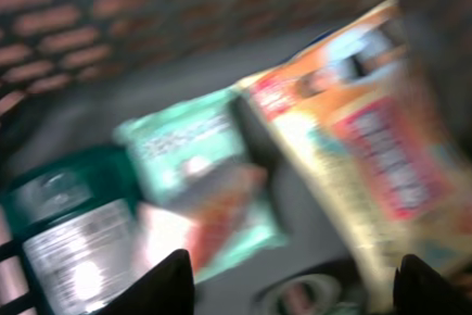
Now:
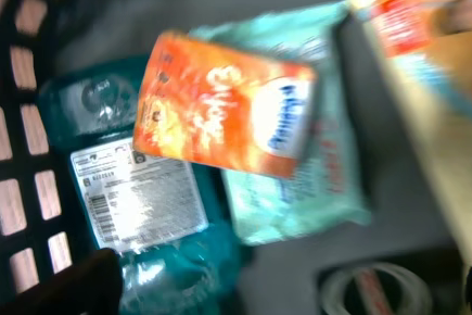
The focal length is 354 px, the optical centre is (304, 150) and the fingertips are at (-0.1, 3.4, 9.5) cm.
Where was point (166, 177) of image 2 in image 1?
[118, 239]
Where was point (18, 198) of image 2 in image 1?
out of view
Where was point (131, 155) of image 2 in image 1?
[86, 228]
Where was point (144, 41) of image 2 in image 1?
[80, 139]
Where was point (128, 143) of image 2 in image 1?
[81, 220]
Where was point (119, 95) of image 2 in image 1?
[71, 182]
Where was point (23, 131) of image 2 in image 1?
out of view
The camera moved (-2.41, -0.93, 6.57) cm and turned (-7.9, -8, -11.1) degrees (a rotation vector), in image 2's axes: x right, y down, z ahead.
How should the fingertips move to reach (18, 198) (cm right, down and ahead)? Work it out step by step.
Same point in image 1: out of view, so can't triangulate
Estimated depth ~ 17.0 cm
Right of the camera ~ -13.9 cm
Down from the camera ~ 2.3 cm
Offset = (right, down, depth) - fingertips = (-13.9, 2.3, 17.0) - (-0.1, 3.4, 9.5) = (-13.8, -1.1, 7.5) cm
Between the fingers? no
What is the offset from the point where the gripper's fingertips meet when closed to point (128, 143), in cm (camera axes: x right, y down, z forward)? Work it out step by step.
Same point in image 1: (81, 220)
Lens distortion: small, but the parallax is too slight for a reliable depth
Estimated depth ~ 17.6 cm
Right of the camera = (x - centre x) * depth / focal length = (128 - 304) * 17.6 / 354 = -8.8 cm
Down from the camera = (y - centre y) * depth / focal length = (143 - 150) * 17.6 / 354 = -0.3 cm
Offset = (right, down, depth) - fingertips = (-8.8, -0.3, 17.6) - (-0.1, 3.4, 9.5) = (-8.7, -3.7, 8.1) cm
Between the fingers? no
